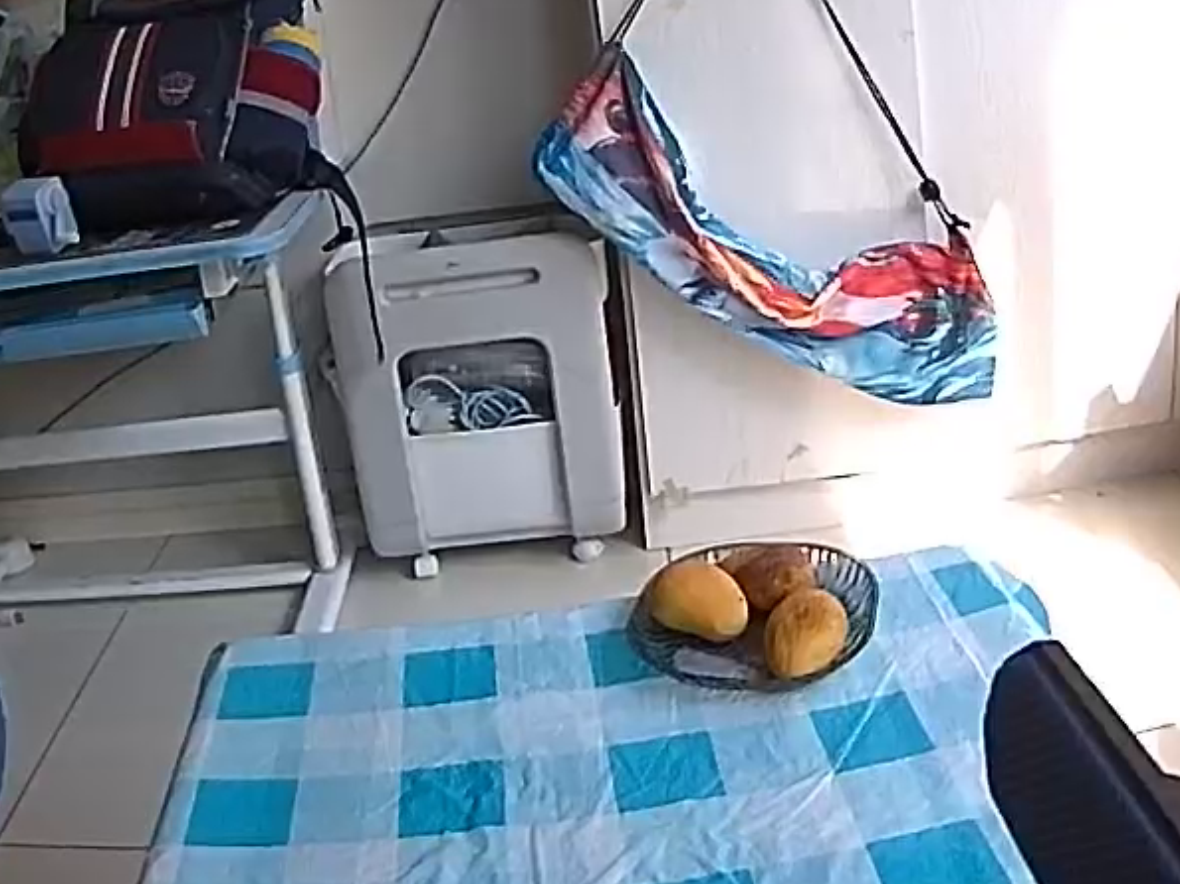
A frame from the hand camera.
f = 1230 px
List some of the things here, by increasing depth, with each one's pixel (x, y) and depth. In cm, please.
brown round fruit: [806, 635], 65.0 cm
black wire bowl: [738, 664], 66.9 cm
brown round fruit: [693, 599], 70.4 cm
brown round fruit: [766, 575], 71.3 cm

